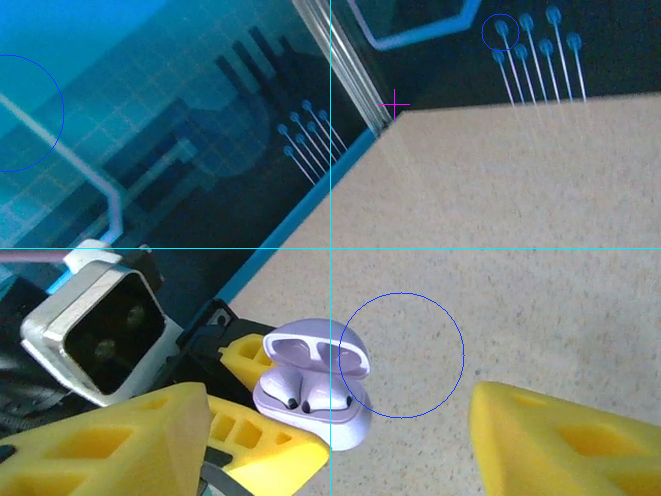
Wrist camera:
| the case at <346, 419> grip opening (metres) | 0.040 |
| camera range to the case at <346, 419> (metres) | 0.147 |
